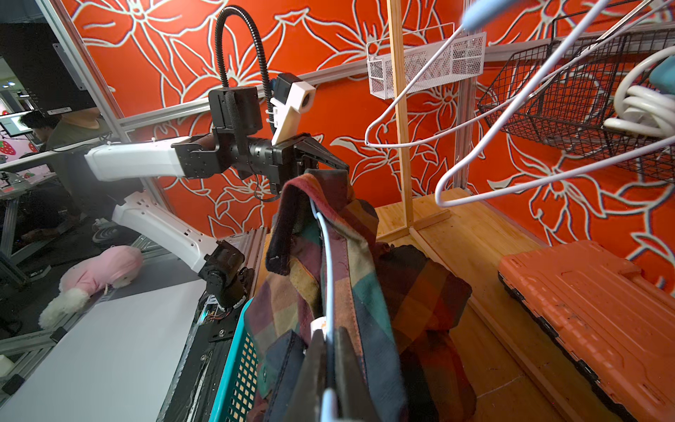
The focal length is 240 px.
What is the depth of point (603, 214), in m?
0.453
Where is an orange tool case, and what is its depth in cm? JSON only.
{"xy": [605, 315], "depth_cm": 35.4}
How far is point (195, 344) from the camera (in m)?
0.516
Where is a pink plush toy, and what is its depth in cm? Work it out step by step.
Pixel: (111, 268)
Edges: (76, 264), (93, 294)
Size in pixels = sqrt((93 - 76)^2 + (294 - 264)^2) = 34 px
Actual size ≈ 10.0 cm
Depth = focal length * actual size / size in pixels = 240 * 10.0 / 34 = 70.6 cm
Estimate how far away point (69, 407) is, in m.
0.457
